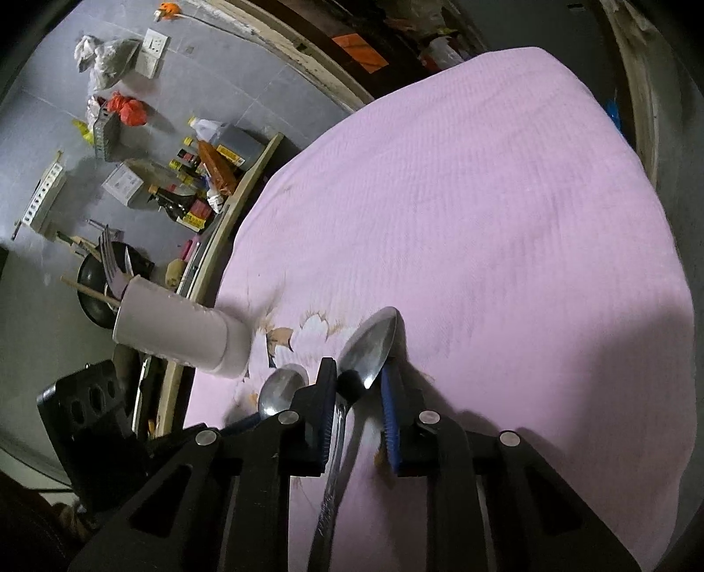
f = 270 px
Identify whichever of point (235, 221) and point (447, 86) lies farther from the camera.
Point (235, 221)

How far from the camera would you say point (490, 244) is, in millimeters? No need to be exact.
112 millimeters

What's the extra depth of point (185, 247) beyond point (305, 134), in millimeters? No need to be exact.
249 millimeters

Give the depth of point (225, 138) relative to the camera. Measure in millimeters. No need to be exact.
587 millimeters

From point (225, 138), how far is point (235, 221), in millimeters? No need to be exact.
270 millimeters

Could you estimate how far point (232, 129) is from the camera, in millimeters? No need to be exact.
589 millimeters

